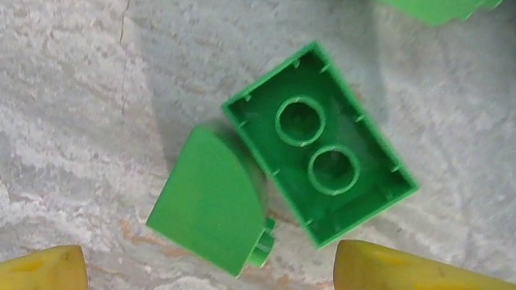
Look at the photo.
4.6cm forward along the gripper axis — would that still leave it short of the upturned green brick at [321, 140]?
No.
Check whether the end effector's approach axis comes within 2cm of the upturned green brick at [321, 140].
No.
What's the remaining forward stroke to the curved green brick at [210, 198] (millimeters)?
~17mm.
